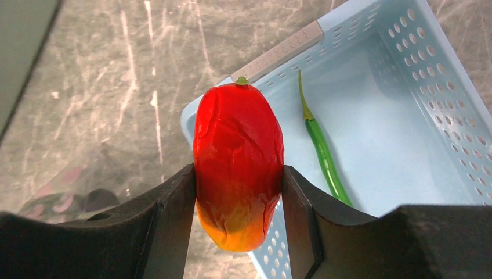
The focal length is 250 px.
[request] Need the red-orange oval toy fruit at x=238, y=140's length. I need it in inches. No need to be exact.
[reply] 4
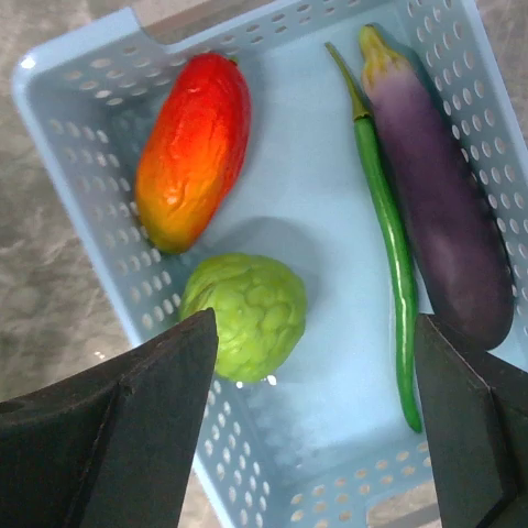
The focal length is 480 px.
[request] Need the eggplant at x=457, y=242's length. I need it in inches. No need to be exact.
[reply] 8
